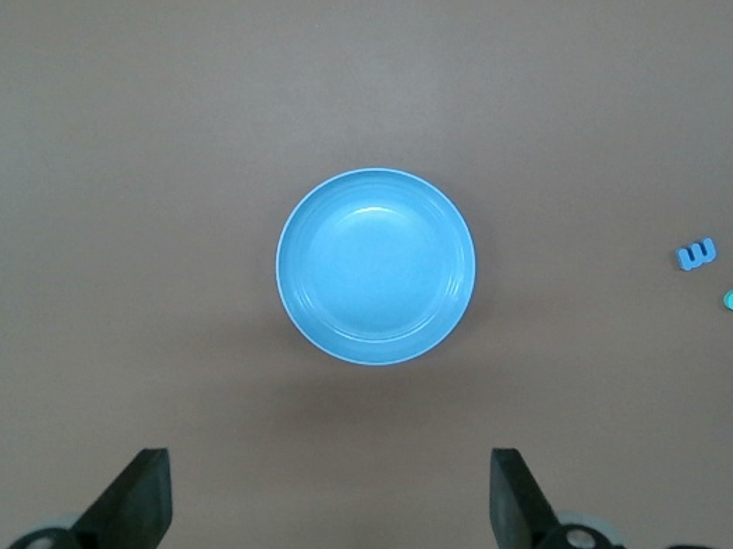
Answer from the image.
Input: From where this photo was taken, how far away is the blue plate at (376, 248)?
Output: It's roughly 0.554 meters from the lens.
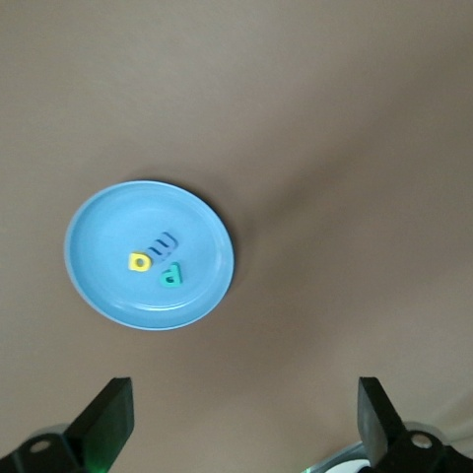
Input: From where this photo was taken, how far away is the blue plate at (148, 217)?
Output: It's roughly 0.463 meters from the lens.
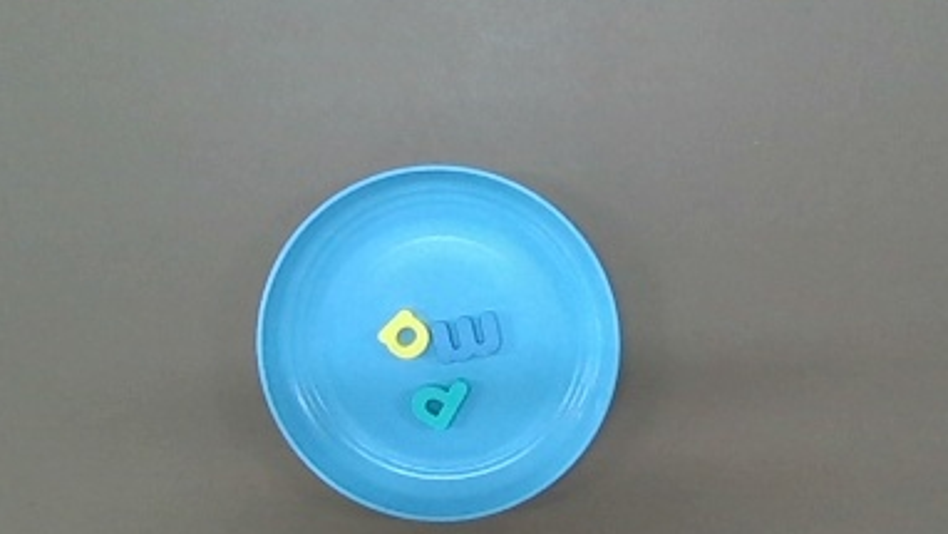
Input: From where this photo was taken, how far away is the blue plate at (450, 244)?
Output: It's roughly 0.537 meters from the lens.
